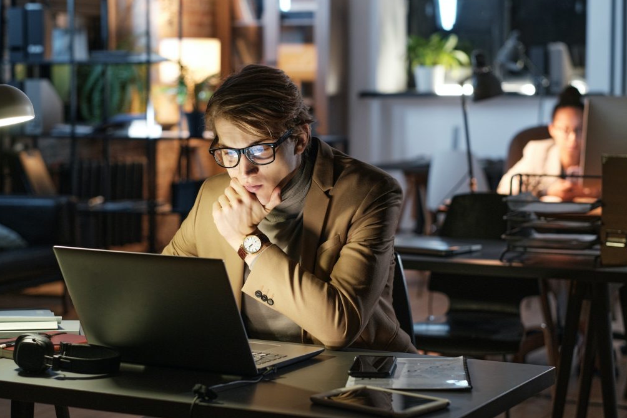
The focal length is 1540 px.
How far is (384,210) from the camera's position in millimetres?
3006

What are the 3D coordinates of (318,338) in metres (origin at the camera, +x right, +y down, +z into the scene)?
(0.01, 0.23, 2.71)

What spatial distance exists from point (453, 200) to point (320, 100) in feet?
25.8

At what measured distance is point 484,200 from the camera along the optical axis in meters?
5.59

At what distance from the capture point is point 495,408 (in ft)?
6.90

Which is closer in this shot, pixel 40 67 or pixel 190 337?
pixel 190 337

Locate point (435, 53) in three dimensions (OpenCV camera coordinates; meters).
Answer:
(1.13, -1.45, 14.34)

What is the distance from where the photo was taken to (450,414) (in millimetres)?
1976

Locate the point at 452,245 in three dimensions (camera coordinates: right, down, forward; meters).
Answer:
(0.43, 0.12, 4.83)

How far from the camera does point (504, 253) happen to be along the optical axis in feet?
14.9

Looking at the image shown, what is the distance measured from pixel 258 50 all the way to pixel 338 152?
10.3 metres

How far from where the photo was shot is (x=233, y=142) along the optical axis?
9.53 feet

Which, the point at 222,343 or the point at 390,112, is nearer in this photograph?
the point at 222,343

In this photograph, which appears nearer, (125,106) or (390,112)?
(125,106)

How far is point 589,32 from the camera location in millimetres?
13251

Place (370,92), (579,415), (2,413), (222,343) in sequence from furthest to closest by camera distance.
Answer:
(370,92)
(2,413)
(579,415)
(222,343)

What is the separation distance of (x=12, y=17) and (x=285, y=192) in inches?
275

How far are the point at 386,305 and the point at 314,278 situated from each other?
0.38 meters

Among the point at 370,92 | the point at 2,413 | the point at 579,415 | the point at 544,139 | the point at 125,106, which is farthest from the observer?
the point at 370,92

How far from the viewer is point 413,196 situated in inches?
532

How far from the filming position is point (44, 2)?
11.0 metres

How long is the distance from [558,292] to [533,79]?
7588 millimetres

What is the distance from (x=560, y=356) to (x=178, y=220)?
8.23 meters
